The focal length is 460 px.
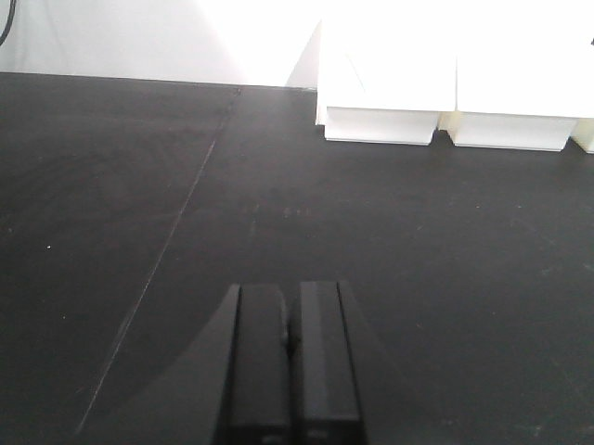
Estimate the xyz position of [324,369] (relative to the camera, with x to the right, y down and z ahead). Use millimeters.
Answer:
(6, 30, 81)

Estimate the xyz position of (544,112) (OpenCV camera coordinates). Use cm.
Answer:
(28.3, -9.8, 51.3)

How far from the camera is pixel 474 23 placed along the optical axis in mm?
676

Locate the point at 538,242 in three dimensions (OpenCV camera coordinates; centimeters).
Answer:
(21.7, 3.6, 40.3)

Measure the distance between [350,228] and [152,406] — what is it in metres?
0.348

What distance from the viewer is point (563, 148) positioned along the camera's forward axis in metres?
0.563

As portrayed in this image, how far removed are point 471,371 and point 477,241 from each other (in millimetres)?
143

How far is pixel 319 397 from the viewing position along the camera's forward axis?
0.075m

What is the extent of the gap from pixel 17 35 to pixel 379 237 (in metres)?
0.675

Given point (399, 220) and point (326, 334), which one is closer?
point (326, 334)

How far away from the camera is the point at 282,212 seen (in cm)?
42.8

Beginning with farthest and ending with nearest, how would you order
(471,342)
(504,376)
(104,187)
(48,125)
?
(48,125) → (104,187) → (471,342) → (504,376)

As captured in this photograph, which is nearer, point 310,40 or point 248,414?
point 248,414

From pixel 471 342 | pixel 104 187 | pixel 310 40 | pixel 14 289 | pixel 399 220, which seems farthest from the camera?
pixel 310 40

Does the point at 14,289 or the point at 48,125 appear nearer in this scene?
the point at 14,289

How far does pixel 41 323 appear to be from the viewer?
30.4 cm

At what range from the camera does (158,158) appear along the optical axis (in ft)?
1.686

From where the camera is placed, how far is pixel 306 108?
0.658 m

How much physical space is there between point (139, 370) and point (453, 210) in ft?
1.014

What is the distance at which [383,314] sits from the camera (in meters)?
0.323

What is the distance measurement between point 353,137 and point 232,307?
0.477 metres

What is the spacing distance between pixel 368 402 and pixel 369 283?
0.283 meters

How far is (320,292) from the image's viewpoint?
10.5 centimetres
